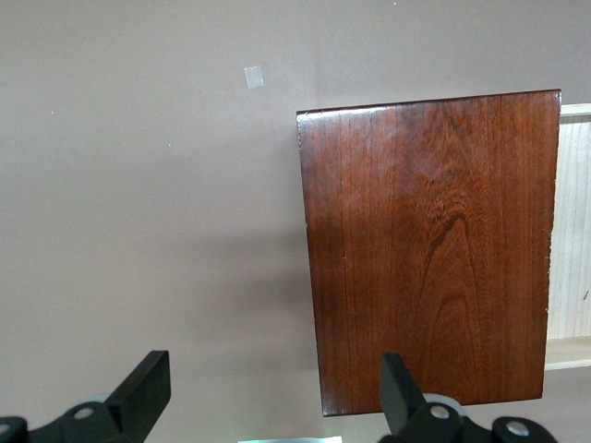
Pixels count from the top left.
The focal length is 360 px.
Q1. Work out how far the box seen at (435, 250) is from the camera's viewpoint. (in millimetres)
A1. 373

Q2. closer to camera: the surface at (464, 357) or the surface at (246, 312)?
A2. surface at (464, 357)

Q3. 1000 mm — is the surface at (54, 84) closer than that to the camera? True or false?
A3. true

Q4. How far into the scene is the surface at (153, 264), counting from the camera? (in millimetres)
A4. 598

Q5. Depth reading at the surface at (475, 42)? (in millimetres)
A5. 527

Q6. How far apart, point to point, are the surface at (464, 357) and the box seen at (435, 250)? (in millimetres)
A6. 132

